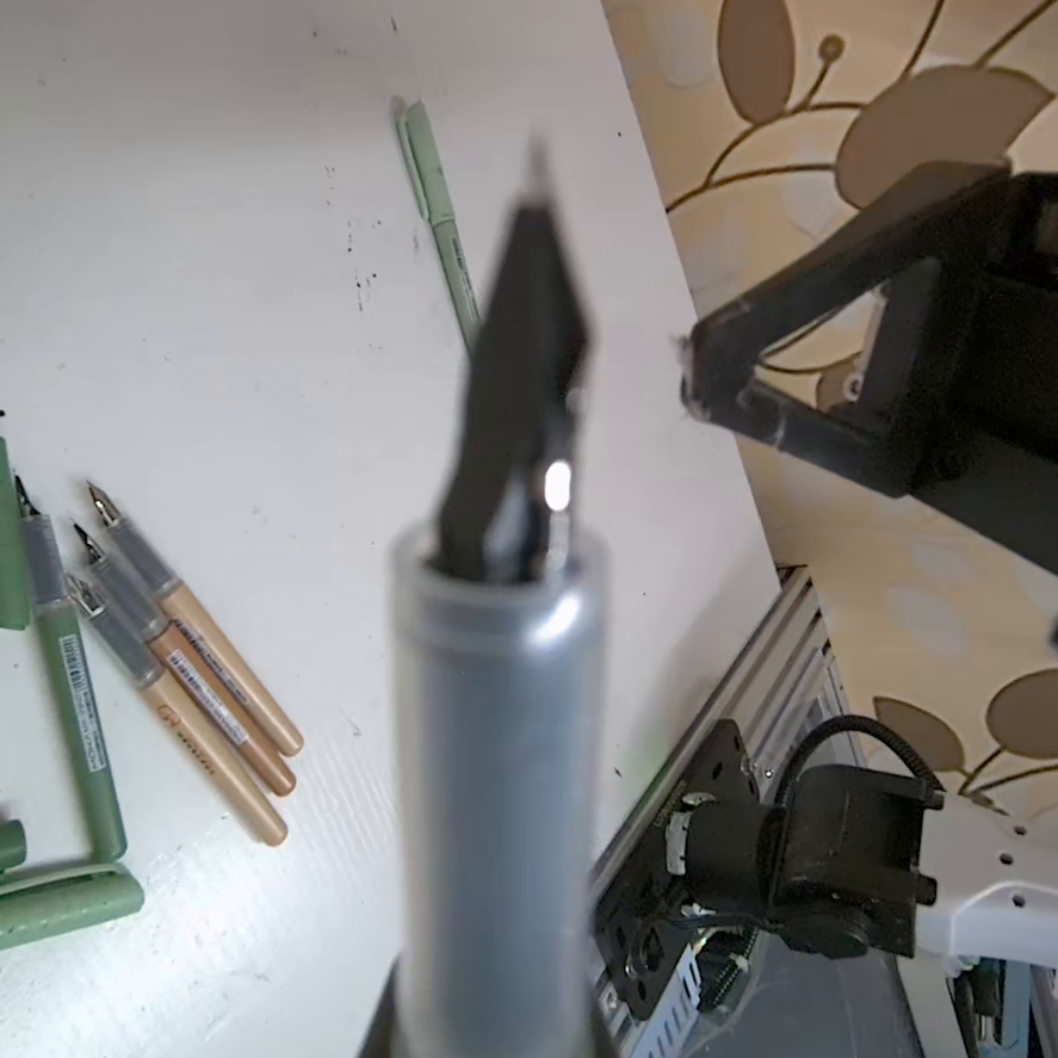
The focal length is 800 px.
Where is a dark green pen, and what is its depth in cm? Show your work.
Position in the image: (50, 606)
Edge pixels: (24, 490), (116, 858)
Span in the image = √((116 - 24)² + (858 - 490)²) = 379 px
True span ≈ 11.8 cm
Depth = focal length · true span / span in the image = 800 · 11.8 / 379 = 24.9 cm
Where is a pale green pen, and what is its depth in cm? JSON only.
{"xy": [415, 134], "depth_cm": 42.2}
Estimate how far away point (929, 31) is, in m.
0.542
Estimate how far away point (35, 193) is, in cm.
28.3
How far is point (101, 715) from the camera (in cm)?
27.7
